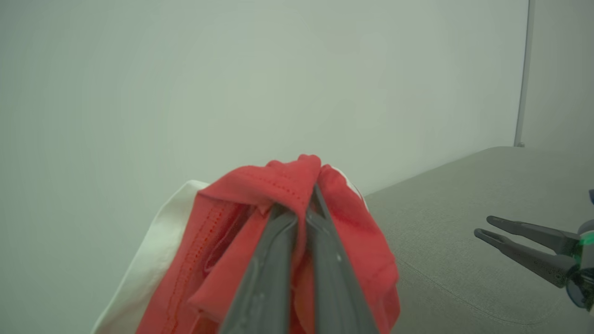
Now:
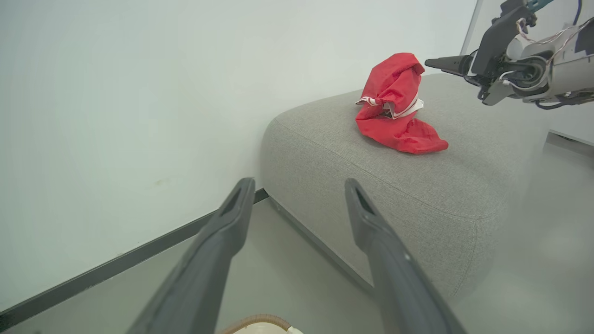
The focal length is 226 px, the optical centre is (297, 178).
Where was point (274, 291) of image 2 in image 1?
out of view
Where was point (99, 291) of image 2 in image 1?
out of view
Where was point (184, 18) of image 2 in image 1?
[258, 161]
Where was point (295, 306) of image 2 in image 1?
out of view
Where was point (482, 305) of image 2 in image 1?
out of view
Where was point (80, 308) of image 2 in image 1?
out of view
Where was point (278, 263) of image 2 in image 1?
out of view
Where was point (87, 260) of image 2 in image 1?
out of view
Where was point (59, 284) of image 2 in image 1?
out of view
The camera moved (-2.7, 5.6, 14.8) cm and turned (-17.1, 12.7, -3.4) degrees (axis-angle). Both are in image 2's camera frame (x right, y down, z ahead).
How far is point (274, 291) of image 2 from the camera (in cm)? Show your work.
Match in image 1: out of view, so can't triangulate
Depth ≈ 54.5 cm
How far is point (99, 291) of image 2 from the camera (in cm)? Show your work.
Match in image 1: out of view, so can't triangulate
Depth ≈ 51.1 cm
